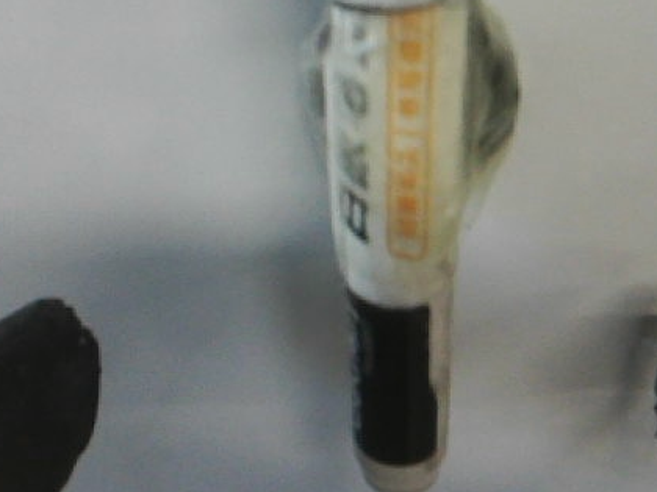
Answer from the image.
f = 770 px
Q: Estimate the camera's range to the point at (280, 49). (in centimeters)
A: approx. 11.1 cm
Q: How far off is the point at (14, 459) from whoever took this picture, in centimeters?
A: approx. 8.5 cm
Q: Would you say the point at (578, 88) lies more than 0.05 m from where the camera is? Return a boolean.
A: true
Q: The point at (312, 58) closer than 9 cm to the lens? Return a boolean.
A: false
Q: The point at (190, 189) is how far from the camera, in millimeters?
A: approx. 128 mm
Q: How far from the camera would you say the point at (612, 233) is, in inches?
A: approx. 4.7 in
